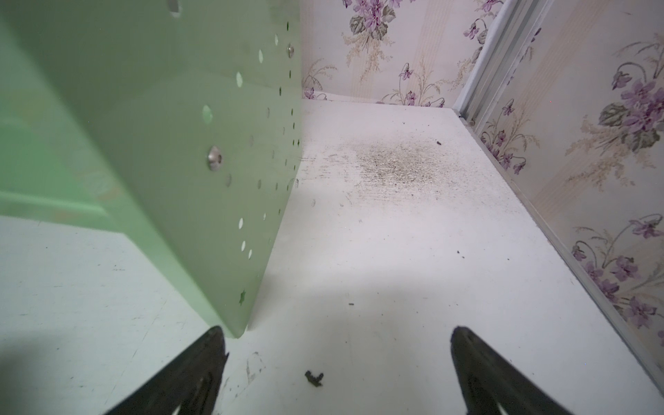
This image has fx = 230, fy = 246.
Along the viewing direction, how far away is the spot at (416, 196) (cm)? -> 26.5 cm
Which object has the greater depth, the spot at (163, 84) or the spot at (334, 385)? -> The spot at (334, 385)
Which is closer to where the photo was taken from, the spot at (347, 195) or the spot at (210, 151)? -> The spot at (210, 151)
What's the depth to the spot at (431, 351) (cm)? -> 16.5 cm
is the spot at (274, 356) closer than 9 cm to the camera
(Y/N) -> N
